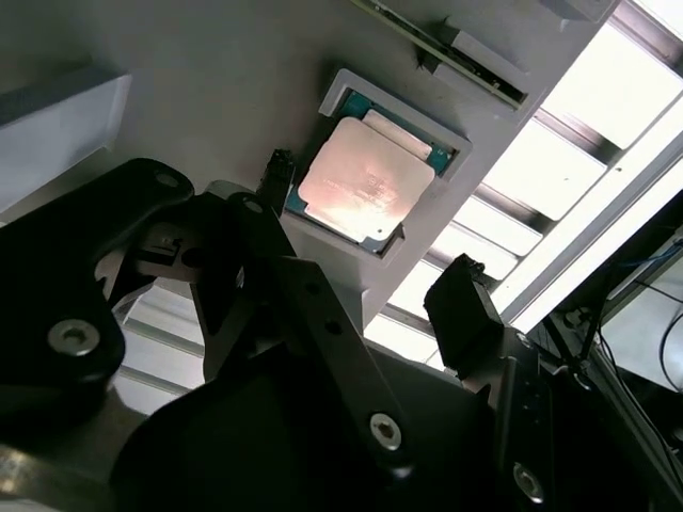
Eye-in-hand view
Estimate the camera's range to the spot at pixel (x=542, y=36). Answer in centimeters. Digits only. 14.8
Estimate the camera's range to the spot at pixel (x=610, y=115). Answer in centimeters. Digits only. 17.0
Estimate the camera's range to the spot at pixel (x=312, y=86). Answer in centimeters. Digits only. 15.9
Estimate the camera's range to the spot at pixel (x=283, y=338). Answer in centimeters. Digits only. 8.4
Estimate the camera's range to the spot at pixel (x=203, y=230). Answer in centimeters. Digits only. 10.2
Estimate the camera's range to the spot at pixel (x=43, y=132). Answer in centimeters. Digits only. 12.1
